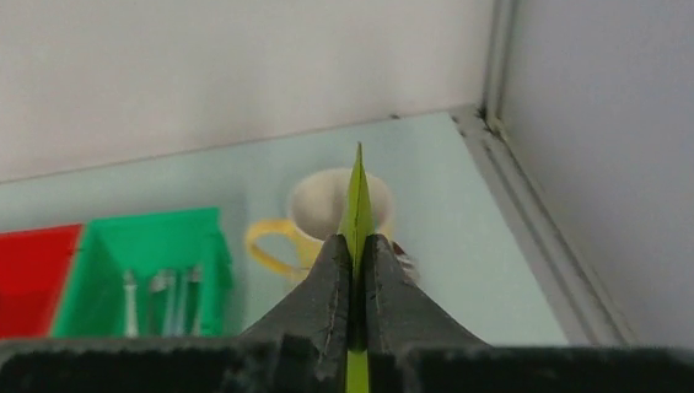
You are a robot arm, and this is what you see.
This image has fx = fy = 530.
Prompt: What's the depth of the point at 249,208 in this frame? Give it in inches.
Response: Approx. 23.3 inches.

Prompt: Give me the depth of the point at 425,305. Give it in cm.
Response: Approx. 9.4 centimeters.

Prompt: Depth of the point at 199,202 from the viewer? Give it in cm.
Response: Approx. 60.8 centimeters.

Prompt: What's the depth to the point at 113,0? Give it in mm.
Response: Approx. 543 millimeters.

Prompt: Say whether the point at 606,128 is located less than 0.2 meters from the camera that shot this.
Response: No.

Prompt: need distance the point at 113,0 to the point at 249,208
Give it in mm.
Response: Approx. 257 millimeters.

